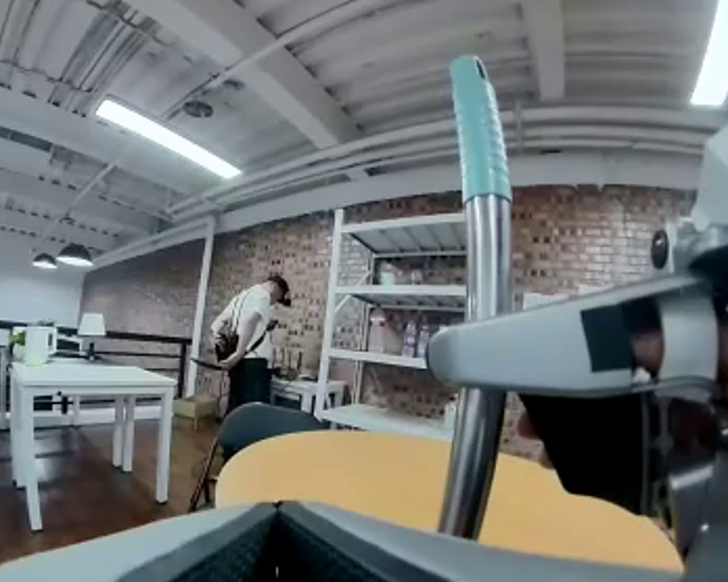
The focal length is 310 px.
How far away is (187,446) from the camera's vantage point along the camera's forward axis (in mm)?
2241

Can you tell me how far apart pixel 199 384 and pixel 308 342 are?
64.58 inches

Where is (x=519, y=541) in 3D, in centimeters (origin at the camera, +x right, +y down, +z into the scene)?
(30.5, 41.5, 45.0)

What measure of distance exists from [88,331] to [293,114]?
221.0 centimetres

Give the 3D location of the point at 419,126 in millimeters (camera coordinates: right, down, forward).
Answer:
(420, -1155, 2241)

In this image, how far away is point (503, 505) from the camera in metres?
0.599

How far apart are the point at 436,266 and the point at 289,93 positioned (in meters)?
1.637

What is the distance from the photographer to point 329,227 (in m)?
3.092

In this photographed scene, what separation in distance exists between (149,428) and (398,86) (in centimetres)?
384.6

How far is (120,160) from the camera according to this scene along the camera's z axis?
98.95 inches

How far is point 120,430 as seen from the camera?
160.9 cm

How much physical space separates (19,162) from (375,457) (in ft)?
13.310

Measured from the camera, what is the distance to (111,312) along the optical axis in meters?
4.583

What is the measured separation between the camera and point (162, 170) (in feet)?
9.652

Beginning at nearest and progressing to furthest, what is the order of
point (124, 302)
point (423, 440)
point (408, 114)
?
point (423, 440) → point (408, 114) → point (124, 302)

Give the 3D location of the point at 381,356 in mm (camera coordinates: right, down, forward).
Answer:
(118, 403, 1961)

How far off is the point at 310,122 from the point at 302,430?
2138 millimetres

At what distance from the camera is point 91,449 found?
168.2 cm

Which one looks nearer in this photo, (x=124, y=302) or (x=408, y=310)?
(x=408, y=310)

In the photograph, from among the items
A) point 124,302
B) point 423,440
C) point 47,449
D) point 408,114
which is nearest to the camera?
point 423,440

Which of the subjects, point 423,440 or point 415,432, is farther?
point 415,432

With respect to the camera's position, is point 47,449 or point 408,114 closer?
point 47,449

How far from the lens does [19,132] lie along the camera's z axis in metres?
1.781
